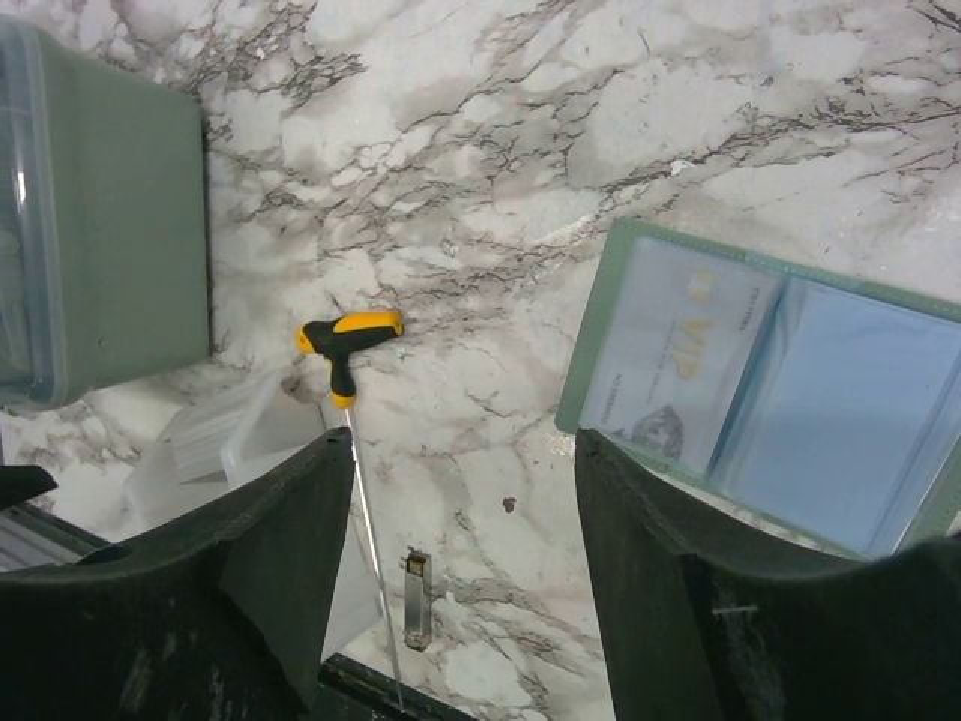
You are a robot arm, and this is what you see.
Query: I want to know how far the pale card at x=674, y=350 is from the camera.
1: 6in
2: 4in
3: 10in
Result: 3
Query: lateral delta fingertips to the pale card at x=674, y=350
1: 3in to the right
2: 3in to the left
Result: 1
